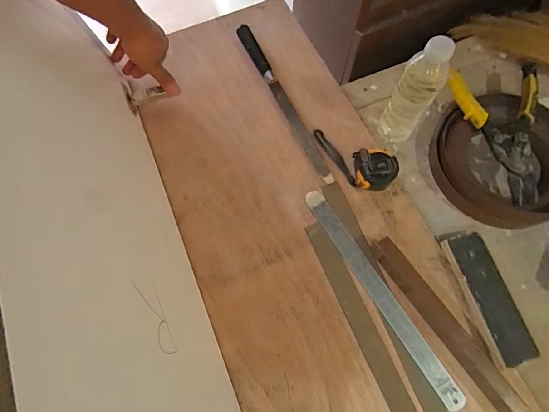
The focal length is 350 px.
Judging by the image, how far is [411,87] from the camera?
0.473 metres

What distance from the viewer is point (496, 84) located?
613 mm

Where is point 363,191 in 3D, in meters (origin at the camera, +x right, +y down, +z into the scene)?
(0.137, -0.023, 0.540)

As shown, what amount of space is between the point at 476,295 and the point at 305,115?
1.210ft

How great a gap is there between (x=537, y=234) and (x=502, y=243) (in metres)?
0.057

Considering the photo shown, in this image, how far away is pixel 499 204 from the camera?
51.0 cm

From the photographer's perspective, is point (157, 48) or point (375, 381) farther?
point (157, 48)

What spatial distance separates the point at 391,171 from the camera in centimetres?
51.7

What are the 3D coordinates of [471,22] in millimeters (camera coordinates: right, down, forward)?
(368, -342, 658)

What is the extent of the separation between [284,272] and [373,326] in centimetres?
14.0

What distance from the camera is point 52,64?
1.313ft

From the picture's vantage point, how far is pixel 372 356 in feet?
1.521

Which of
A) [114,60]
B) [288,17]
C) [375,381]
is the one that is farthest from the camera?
[288,17]

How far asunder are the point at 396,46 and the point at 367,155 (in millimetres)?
367

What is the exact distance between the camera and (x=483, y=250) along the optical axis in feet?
1.631

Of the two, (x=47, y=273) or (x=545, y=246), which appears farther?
(x=545, y=246)

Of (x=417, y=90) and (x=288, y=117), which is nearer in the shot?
(x=417, y=90)

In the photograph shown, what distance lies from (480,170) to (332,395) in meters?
0.408

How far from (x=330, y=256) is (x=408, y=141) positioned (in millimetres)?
233

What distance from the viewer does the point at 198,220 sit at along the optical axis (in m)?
0.528

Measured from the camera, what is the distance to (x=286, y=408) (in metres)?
0.444

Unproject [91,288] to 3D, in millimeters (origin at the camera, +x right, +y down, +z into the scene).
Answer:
(-164, 74, 316)

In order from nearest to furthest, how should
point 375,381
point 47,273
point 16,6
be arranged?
point 47,273
point 16,6
point 375,381
